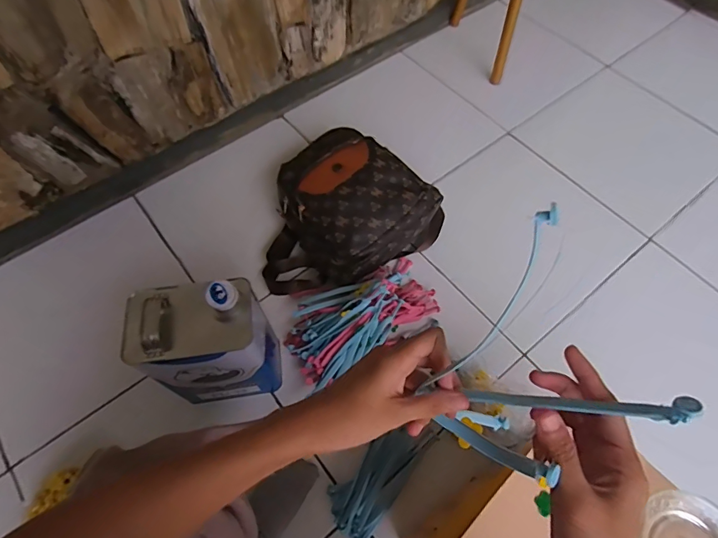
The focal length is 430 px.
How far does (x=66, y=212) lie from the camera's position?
882mm

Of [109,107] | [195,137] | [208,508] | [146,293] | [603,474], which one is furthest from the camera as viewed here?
[195,137]

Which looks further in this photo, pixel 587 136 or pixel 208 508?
pixel 587 136

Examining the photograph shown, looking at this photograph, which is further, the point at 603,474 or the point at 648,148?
the point at 648,148

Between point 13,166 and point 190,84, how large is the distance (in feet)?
1.16

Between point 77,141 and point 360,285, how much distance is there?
23.62 inches

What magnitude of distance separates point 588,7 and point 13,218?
1533 mm

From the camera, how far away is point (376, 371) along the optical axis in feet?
0.99

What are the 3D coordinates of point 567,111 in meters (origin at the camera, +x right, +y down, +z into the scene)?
(0.548, -0.413, 1.141)

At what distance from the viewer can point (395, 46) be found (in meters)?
1.15

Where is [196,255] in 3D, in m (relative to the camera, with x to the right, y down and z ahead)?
(-0.379, -0.032, 1.015)

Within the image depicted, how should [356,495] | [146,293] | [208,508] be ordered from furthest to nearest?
[356,495] → [146,293] → [208,508]

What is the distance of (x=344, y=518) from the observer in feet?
2.13

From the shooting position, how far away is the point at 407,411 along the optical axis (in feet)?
0.99

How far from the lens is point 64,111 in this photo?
0.77m

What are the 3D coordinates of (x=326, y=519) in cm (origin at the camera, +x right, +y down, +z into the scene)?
(-4.9, 38.2, 66.2)

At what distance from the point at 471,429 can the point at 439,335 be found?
0.309ft

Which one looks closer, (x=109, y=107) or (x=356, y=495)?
(x=356, y=495)

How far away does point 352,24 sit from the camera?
1.02 m

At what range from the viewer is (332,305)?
0.76m

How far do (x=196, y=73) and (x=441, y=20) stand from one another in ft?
2.31

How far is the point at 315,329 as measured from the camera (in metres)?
0.73

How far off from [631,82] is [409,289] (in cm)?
85.4
